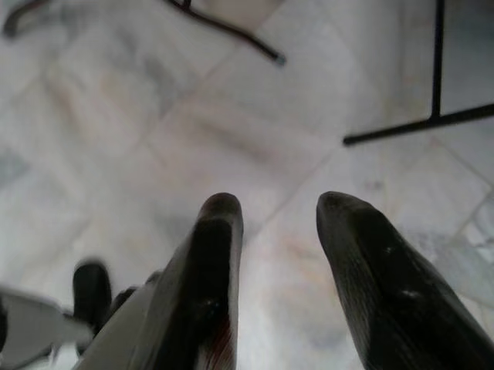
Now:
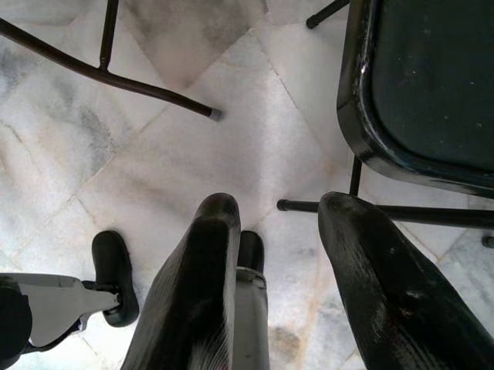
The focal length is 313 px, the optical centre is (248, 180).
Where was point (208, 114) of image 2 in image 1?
[274, 58]
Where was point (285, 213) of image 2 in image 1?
[351, 148]
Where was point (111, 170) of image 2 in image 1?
[178, 115]
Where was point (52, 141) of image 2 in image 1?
[117, 88]
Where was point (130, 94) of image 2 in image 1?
[193, 42]
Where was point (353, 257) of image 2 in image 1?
on the gripper
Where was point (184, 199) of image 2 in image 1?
[253, 139]
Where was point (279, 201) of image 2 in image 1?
[344, 138]
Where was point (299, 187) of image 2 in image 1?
[361, 126]
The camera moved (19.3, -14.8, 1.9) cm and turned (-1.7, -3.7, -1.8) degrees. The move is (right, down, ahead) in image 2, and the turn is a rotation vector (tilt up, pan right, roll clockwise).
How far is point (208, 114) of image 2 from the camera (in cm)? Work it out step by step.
Same point in image 1: (274, 58)
Lens distortion: small
Without the rotation = (274, 58) rotated by (1.7, 3.7, 1.8) degrees = (299, 47)
Shift in x = 299 - 208 = 91 px
Pixels from centre = 299 - 248 = 51 px
Depth = (focal length × move right - pixels from centre × move ahead) / shift = (313 × 19.3 - 51 × 1.9) / 91 = (6040.9 - 96.9) / 91 = 5944 / 91 = 65.3 cm
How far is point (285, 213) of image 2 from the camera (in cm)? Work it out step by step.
Same point in image 1: (351, 148)
Lens distortion: small
Without the rotation = (351, 148) rotated by (1.7, 3.7, 1.8) degrees = (375, 141)
Shift in x = 375 - 285 = 90 px
Pixels from centre = 375 - 248 = 127 px
Depth = (focal length × move right - pixels from centre × move ahead) / shift = (313 × 19.3 - 127 × 1.9) / 90 = (6040.9 - 241.3) / 90 = 5799.6 / 90 = 64.4 cm
